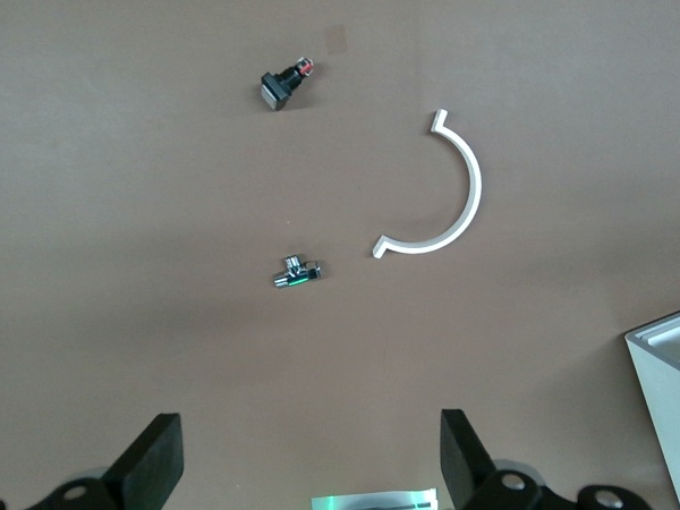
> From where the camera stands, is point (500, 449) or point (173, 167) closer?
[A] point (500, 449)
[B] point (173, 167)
B
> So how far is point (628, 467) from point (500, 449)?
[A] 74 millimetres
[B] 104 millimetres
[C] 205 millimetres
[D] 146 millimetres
C
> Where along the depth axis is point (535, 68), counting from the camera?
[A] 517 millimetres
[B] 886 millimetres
A
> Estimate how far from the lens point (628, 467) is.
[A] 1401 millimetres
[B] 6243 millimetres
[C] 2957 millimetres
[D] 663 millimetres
D
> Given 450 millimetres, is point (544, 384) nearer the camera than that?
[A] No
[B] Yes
A
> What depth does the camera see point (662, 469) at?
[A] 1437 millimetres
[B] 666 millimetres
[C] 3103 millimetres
B
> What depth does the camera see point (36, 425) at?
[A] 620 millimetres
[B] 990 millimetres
A
